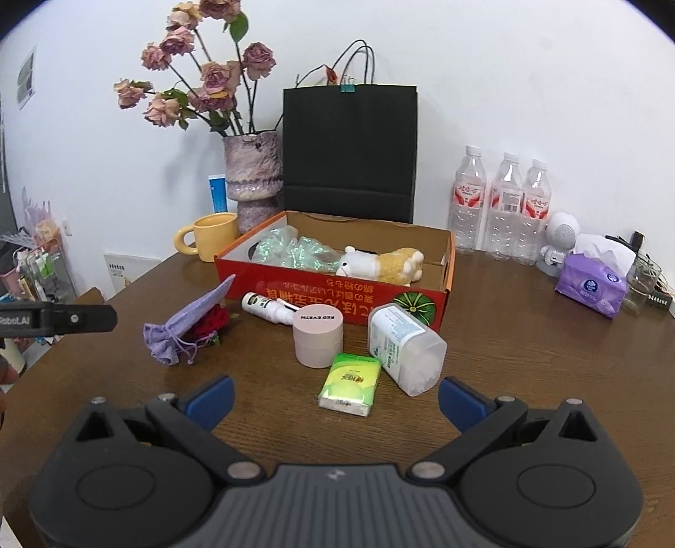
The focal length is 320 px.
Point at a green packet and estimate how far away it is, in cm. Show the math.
Position in the image: (350, 385)
Endpoints: (327, 378), (374, 388)
Size in the image = √((374 − 327)² + (388 − 378)²) = 48 px
True size ≈ 4.8 cm
Distance = focal length × true size / size in the image = 320 × 4.8 / 48 = 32.0 cm
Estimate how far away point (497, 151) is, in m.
0.535
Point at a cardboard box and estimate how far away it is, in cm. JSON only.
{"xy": [425, 299], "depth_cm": 35.9}
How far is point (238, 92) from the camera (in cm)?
61.7
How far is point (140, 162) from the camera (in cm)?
81.2
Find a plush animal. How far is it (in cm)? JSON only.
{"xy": [399, 267], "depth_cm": 44.4}
